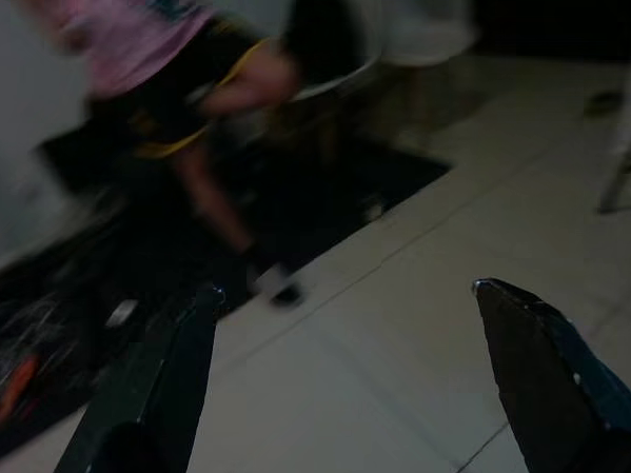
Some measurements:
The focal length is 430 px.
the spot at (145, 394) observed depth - 3 inches
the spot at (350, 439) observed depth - 37 inches
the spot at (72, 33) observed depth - 40 inches
